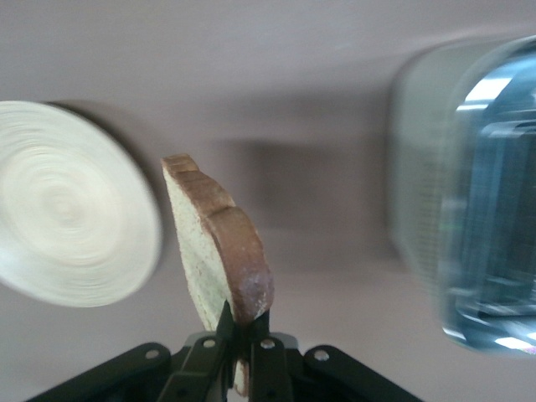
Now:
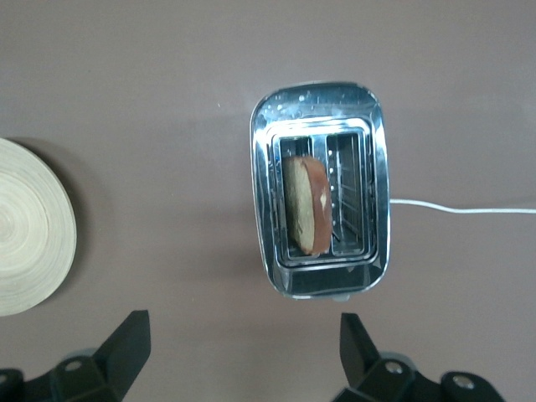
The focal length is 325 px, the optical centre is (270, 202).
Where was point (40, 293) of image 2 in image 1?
[124, 285]
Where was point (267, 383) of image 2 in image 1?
hidden
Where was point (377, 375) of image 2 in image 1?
on the gripper
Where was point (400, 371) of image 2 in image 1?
on the gripper
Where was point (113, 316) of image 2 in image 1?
hidden
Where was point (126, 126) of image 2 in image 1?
[207, 77]
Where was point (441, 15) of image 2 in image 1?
out of view
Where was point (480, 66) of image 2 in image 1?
out of view
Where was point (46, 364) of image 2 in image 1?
[138, 345]
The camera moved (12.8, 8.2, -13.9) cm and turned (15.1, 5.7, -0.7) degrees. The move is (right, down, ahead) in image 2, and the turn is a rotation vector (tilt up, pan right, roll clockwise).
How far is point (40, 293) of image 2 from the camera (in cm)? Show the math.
Same point in image 1: (124, 285)
Lens distortion: small
Without the rotation = (124, 285) rotated by (-15.1, -5.7, 0.7) degrees = (61, 391)
Shift in y = 391 - 293 = 98 px
Pixels from centre = 391 - 202 = 189 px
Depth = (focal length * move down - pixels from centre * move ahead) / shift = (325 * 8.2 - 189 * (-13.9)) / 98 = (2665 - (-2627.1)) / 98 = 5292.1 / 98 = 54.0 cm
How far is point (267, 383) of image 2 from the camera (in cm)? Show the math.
Same point in image 1: hidden, so can't triangulate
Depth by eye ≈ 60.4 cm
